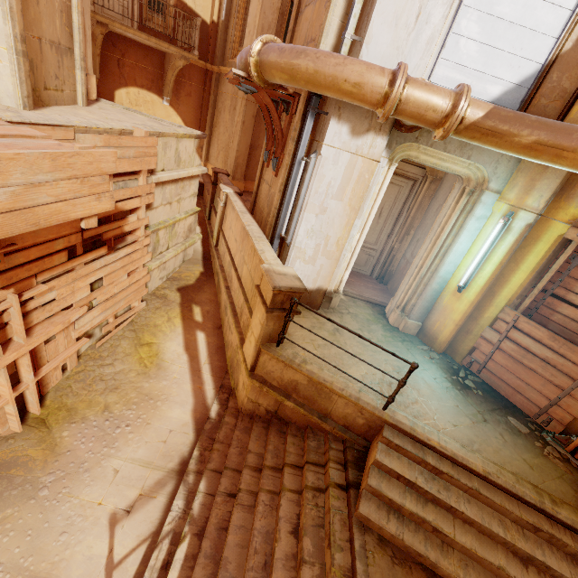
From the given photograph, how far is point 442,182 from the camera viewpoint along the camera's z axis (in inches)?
280

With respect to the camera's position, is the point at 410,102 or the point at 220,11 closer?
the point at 410,102

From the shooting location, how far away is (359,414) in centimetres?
448

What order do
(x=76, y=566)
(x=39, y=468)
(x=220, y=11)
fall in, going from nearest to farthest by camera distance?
(x=76, y=566), (x=39, y=468), (x=220, y=11)

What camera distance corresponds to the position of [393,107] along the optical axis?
4.00m

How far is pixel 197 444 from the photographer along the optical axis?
5.25 m

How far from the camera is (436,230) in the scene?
589 cm

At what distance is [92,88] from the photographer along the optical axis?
763cm

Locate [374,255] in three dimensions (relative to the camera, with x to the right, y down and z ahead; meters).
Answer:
(2.57, -1.02, 8.69)

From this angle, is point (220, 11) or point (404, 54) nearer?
point (404, 54)

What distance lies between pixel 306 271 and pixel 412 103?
3234 mm

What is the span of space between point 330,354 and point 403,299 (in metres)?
2.52

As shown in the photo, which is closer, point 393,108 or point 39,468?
point 393,108

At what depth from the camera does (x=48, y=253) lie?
4234mm

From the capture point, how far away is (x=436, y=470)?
396 cm

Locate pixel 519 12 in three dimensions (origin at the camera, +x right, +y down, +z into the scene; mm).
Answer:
(3241, -3887, 4059)

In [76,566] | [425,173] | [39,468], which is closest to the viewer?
[76,566]

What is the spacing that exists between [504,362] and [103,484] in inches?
283

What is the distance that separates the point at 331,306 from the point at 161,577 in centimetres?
514

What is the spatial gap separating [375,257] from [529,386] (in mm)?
4750

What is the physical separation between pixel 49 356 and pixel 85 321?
2.55 feet

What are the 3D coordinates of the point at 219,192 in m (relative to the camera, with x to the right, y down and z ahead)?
(-2.34, -3.26, 9.79)

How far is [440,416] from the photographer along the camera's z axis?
15.2 ft
